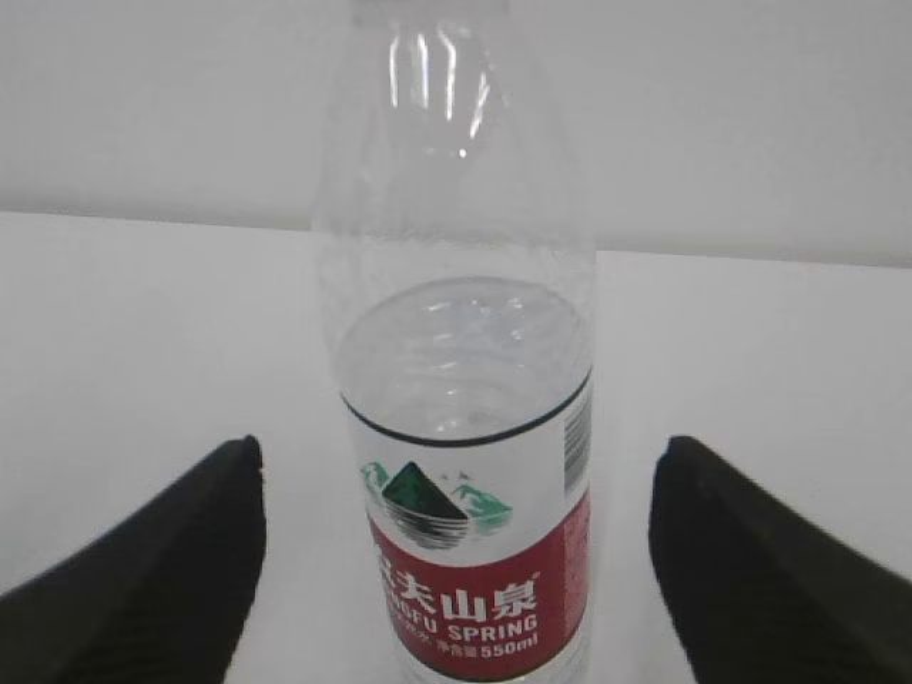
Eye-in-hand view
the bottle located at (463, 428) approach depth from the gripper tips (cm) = 2.2
